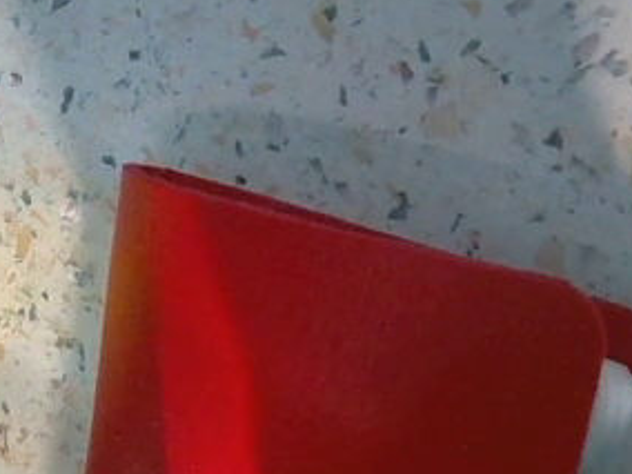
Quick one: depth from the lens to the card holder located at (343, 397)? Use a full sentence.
The card holder located at (343, 397) sits 9.7 cm from the camera.
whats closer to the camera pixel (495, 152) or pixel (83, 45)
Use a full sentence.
In the comparison between pixel (495, 152) and pixel (83, 45), the closer to the camera is pixel (495, 152).
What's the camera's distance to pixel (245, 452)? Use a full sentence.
From where the picture was taken, pixel (245, 452) is about 10.4 cm away.
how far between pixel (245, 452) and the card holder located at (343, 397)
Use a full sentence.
The card holder located at (343, 397) lies at a distance from pixel (245, 452) of about 1.6 cm.
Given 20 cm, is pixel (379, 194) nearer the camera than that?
yes
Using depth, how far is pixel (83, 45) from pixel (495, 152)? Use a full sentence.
A string stretched from pixel (83, 45) to pixel (495, 152) would measure 6.8 cm.
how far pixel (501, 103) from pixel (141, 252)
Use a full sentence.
Measured in 3D, the distance from pixel (501, 103) to pixel (141, 252) is 5.0 cm.
